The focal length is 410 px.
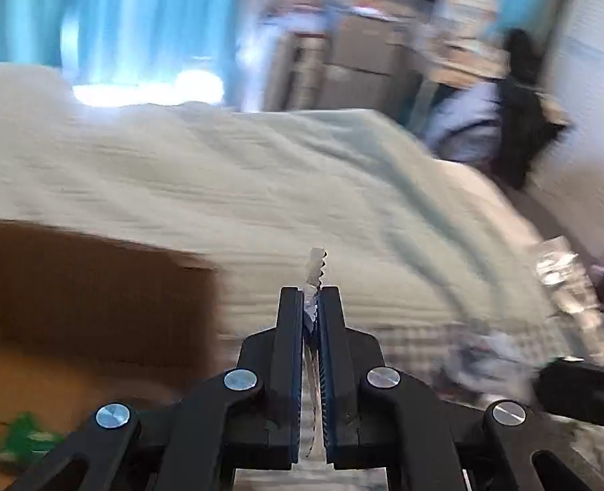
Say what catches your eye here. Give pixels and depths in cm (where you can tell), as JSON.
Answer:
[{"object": "pale knitted blanket", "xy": [254, 166], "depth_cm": 70.3}, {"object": "thin white sachet", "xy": [315, 266]}, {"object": "box", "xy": [8, 339], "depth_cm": 32.6}]

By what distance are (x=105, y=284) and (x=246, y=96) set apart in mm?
2126

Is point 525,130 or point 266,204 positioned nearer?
point 266,204

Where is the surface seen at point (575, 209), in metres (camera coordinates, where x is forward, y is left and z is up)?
(2.325, -1.857, 0.189)

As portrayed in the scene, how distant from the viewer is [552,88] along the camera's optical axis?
8.015 feet

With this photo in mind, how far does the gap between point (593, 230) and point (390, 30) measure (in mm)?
1821

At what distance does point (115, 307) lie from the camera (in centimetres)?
32.9

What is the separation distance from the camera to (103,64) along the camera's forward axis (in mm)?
2087

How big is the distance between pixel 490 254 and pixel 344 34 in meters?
1.670

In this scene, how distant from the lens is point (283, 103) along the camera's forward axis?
81.24 inches

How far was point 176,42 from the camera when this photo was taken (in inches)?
83.78

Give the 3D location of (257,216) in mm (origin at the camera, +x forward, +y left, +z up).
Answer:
(603, 66, 43)

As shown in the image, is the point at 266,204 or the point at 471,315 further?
the point at 266,204

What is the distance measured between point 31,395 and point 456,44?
8.831ft

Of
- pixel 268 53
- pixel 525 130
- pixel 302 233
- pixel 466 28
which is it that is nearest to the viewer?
pixel 302 233

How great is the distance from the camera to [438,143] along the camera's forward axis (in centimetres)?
200.8

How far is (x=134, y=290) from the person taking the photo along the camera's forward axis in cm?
32.2

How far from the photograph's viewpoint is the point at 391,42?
2.029 m
